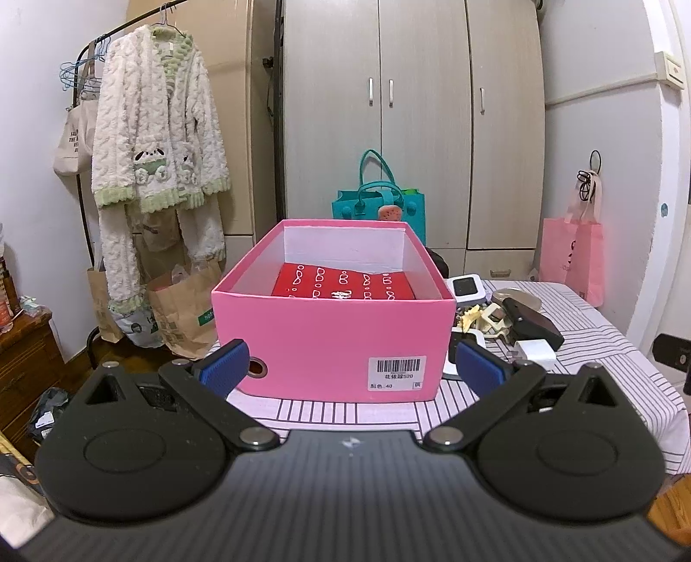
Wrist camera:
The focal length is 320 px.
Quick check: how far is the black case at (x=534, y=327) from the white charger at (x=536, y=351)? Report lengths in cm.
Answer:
Just about 3.8cm.
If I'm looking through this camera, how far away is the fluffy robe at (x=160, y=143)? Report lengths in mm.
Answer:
I'd say 851mm.
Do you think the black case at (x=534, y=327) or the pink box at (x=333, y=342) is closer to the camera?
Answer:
It looks like the pink box is nearer.
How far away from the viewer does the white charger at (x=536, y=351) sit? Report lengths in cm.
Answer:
Roughly 32.7cm.
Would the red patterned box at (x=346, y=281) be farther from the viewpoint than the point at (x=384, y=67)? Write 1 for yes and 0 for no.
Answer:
0
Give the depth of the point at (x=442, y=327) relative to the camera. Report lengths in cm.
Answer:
The depth is 26.4cm.
